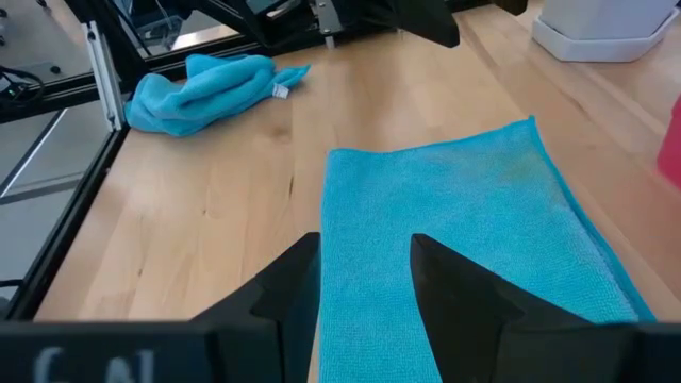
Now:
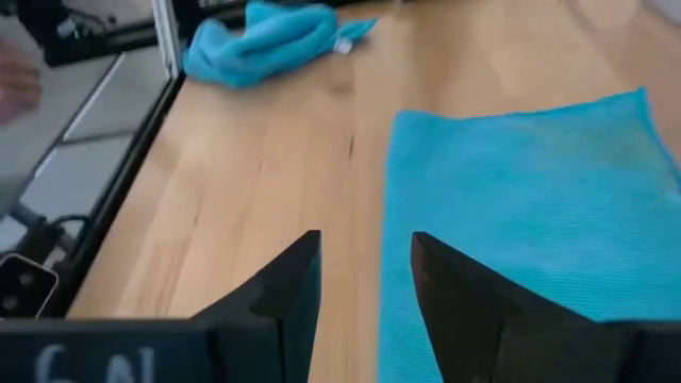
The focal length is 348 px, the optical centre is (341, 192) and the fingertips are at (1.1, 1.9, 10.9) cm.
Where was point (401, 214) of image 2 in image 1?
[338, 244]
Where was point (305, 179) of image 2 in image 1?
[248, 220]
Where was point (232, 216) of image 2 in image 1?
[177, 263]
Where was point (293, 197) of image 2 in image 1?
[236, 239]
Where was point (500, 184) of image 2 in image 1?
[424, 208]
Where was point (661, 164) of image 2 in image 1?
[552, 180]
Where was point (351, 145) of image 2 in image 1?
[291, 184]
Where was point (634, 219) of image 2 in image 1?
[534, 230]
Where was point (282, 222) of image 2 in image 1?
[227, 265]
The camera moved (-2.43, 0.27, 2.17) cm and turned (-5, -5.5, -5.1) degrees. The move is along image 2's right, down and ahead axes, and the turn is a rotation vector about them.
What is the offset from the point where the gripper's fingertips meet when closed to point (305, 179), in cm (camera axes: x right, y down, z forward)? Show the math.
Same point in image 1: (248, 220)
Lens distortion: small
With the camera's turn undone = (248, 220) rotated by (5, 5.5, 5.1) degrees = (282, 183)
Shift in x = 282 - 305 = -23 px
Pixels from centre = 282 - 341 = -59 px
Depth = (focal length · move right - pixels from centre · move ahead) / shift = (348 · (-2.43) - (-59) · 2.17) / (-23) = (-845.64 - (-128.03)) / (-23) = -717.61 / (-23) = 31.2 cm
Right of the camera = (x - centre x) · depth / focal length = (305 - 341) · 31.2 / 348 = -3.2 cm
Down from the camera = (y - centre y) · depth / focal length = (179 - 192) · 31.2 / 348 = -1.2 cm
From the fingertips = (right, down, depth) - fingertips = (-3.2, -1.2, 31.2) - (1.1, 1.9, 10.9) = (-4.3, -3.1, 20.3) cm
Between the fingers? no
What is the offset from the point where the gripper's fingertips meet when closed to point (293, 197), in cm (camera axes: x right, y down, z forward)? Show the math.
Same point in image 1: (236, 239)
Lens distortion: small
With the camera's turn undone = (236, 239) rotated by (5, 5.5, 5.1) degrees = (270, 200)
Shift in x = 270 - 293 = -23 px
Pixels from centre = 270 - 341 = -71 px
Depth = (focal length · move right - pixels from centre · move ahead) / shift = (348 · (-2.43) - (-71) · 2.17) / (-23) = (-845.64 - (-154.07)) / (-23) = -691.57 / (-23) = 30.1 cm
Right of the camera = (x - centre x) · depth / focal length = (293 - 341) · 30.1 / 348 = -4.2 cm
Down from the camera = (y - centre y) · depth / focal length = (197 - 192) · 30.1 / 348 = 0.4 cm
From the fingertips = (right, down, depth) - fingertips = (-4.2, 0.4, 30.1) - (1.1, 1.9, 10.9) = (-5.3, -1.5, 19.2) cm
Between the fingers? no
